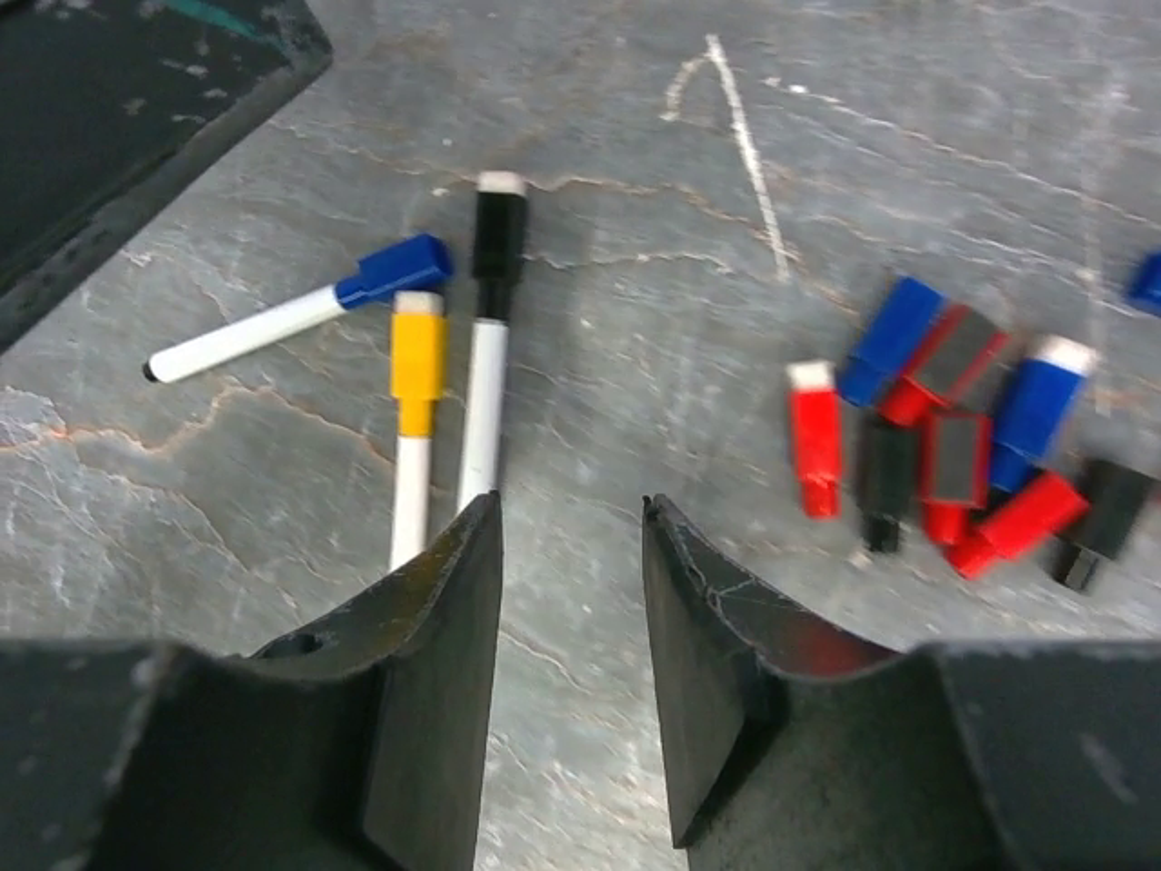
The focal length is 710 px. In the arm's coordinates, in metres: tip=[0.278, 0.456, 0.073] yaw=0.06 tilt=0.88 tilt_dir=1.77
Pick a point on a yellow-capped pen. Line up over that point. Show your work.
Yellow-capped pen: at (418, 322)
Going straight down, the gripper lands at: (606, 492)
Offset right in the picture ≈ -0.052 m
Offset up in the picture ≈ 0.048 m
Picture right, in the arm's axes = (cos(yaw), sin(yaw)) = (cos(0.06), sin(0.06)) = (0.998, 0.060)
Picture up, in the arm's axes = (-sin(yaw), cos(yaw)) = (-0.060, 0.998)
Move = offset right × picture right + offset up × picture up = -0.052 × (0.998, 0.060) + 0.048 × (-0.060, 0.998) = (-0.055, 0.045) m
New position = tip + move = (0.278, 0.456) + (-0.055, 0.045) = (0.223, 0.501) m
Distance to move = √((-0.055)² + 0.045²) = 0.071 m
Already lined up (within 0.02 m)? 0.071 ≥ 0.02, so no
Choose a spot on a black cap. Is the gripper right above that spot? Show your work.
Black cap: at (1114, 489)
Going straight down, the gripper lands at: (606, 492)
Offset right in the picture ≈ 0.127 m
Offset up in the picture ≈ 0.003 m
Picture right, in the arm's axes = (cos(yaw), sin(yaw)) = (cos(0.06), sin(0.06)) = (0.998, 0.060)
Picture up, in the arm's axes = (-sin(yaw), cos(yaw)) = (-0.060, 0.998)
Move = offset right × picture right + offset up × picture up = 0.127 × (0.998, 0.060) + 0.003 × (-0.060, 0.998) = (0.127, 0.011) m
New position = tip + move = (0.278, 0.456) + (0.127, 0.011) = (0.405, 0.467) m
Distance to move = √(0.127² + 0.011²) = 0.127 m
Lined up (within 0.02 m)? 0.127 ≥ 0.02, so no
